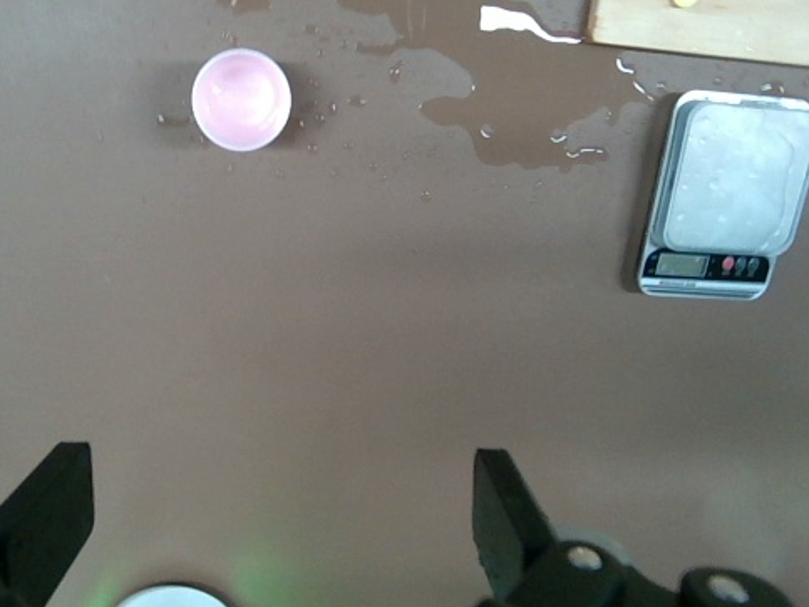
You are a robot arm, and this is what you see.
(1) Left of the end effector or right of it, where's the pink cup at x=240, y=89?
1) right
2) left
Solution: 2
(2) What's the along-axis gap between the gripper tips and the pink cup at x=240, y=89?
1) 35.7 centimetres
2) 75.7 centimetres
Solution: 1
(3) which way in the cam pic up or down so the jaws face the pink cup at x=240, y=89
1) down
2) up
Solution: 2
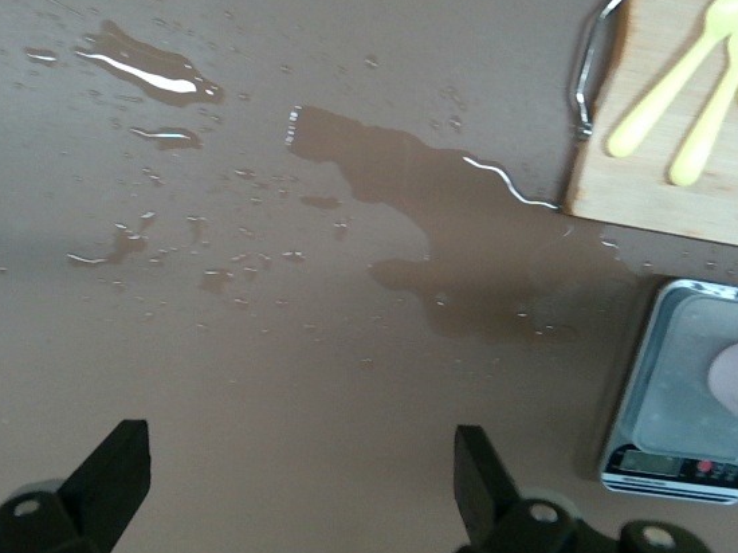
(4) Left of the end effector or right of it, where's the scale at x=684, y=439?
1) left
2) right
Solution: 2
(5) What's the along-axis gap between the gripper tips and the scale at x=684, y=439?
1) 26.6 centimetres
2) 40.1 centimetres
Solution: 1
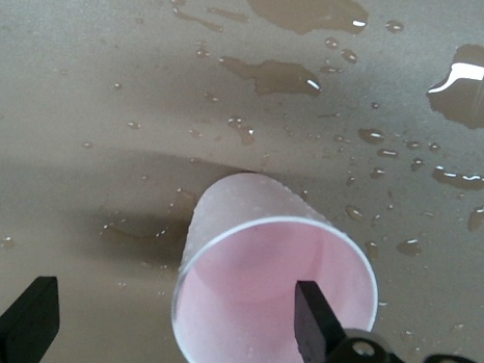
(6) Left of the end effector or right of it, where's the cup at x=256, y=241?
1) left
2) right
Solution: 2
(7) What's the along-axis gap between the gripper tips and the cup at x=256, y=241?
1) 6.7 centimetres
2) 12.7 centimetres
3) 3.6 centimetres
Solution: 1
